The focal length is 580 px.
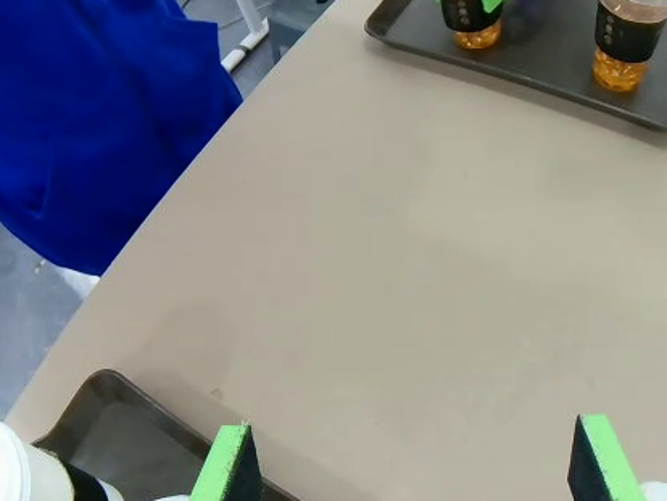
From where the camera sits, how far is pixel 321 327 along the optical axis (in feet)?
1.67

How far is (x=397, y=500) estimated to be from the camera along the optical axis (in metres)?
0.42

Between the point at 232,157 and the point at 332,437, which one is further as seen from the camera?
the point at 232,157

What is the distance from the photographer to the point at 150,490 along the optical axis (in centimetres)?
46.1

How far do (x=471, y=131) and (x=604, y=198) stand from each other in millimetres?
154

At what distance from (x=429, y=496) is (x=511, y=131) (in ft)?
1.21

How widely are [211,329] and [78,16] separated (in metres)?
0.35

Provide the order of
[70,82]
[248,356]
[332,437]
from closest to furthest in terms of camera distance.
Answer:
[332,437], [248,356], [70,82]

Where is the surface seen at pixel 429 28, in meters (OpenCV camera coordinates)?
(0.113, -0.270, 0.667)

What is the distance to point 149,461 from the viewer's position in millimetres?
475

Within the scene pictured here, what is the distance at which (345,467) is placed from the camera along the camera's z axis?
44.5 cm

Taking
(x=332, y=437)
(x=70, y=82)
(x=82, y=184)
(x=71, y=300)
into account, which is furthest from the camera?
(x=71, y=300)

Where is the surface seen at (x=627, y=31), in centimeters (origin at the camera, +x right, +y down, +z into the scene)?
(28.6, -21.8, 49.6)

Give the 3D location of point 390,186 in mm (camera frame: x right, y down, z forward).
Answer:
(56, -63, 568)

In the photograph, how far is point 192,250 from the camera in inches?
22.61

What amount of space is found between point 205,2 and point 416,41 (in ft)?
6.35

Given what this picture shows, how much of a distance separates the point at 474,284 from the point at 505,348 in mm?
65

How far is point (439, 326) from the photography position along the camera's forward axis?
48.9 centimetres

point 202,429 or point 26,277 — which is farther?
point 26,277

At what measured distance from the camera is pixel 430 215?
543 mm

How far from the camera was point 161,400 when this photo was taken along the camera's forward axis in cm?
50.1

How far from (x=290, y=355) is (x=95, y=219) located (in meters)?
0.38

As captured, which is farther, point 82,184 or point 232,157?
point 82,184
